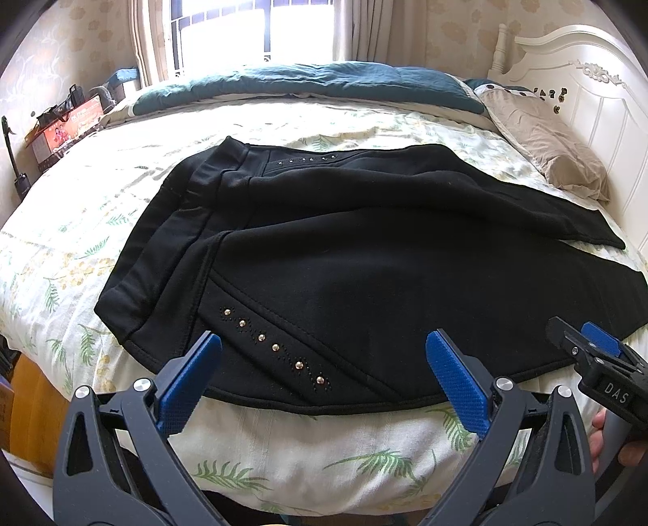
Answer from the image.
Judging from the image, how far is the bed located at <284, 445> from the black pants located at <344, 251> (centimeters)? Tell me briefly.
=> Close to 15.2 cm.
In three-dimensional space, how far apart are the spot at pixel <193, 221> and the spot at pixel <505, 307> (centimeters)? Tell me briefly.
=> Best guess: 29.5 cm.
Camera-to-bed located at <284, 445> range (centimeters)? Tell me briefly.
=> 12.0 cm.
